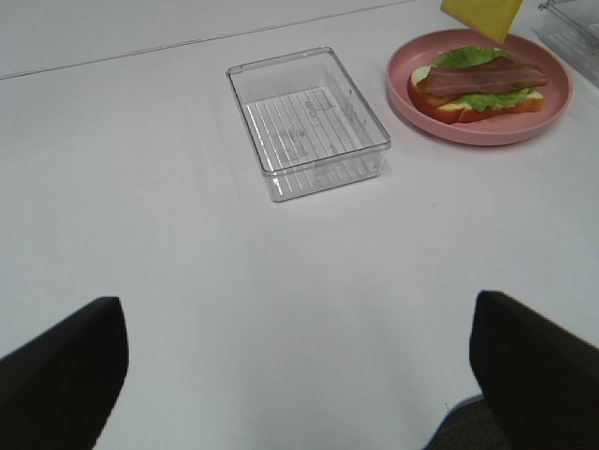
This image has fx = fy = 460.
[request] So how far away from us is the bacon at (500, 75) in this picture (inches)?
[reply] 21.2 inches, roughly.
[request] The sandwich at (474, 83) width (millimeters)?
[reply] The sandwich at (474, 83): about 153 millimeters.
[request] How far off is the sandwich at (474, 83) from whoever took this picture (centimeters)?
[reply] Estimated at 53.2 centimeters.
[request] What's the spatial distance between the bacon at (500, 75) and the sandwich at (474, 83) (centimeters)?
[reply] I'd say 3.4 centimeters.
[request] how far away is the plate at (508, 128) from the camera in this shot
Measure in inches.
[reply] Looks like 20.5 inches.
